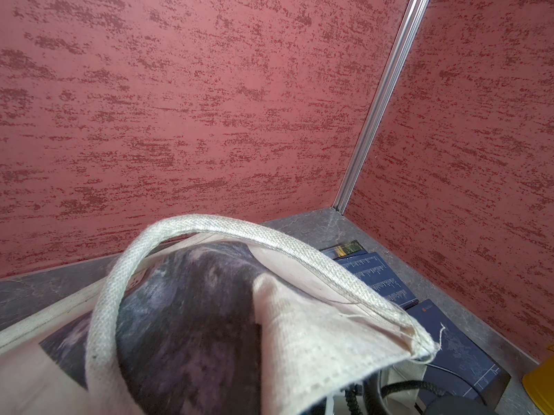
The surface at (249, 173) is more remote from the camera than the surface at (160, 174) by 5.2 inches.
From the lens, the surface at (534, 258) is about 21.9 inches away.
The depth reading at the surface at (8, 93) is 11.2 inches.
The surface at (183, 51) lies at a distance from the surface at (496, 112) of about 27.1 inches.
